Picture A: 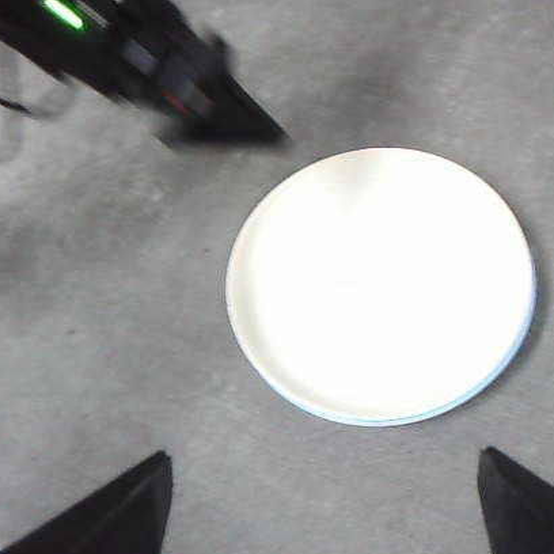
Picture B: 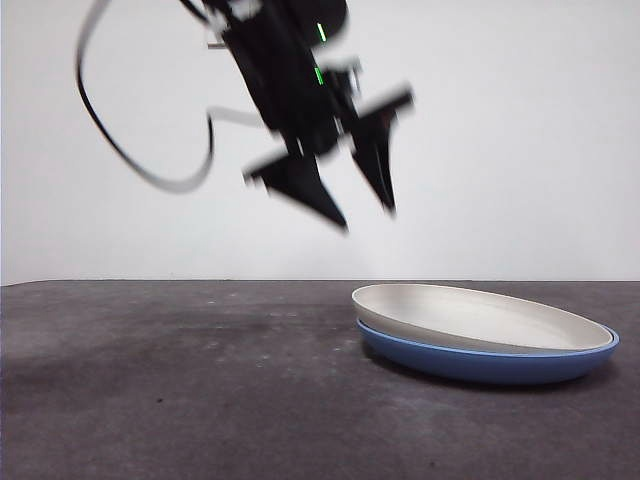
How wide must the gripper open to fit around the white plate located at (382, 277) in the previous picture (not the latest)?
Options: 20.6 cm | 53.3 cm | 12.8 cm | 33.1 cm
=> 20.6 cm
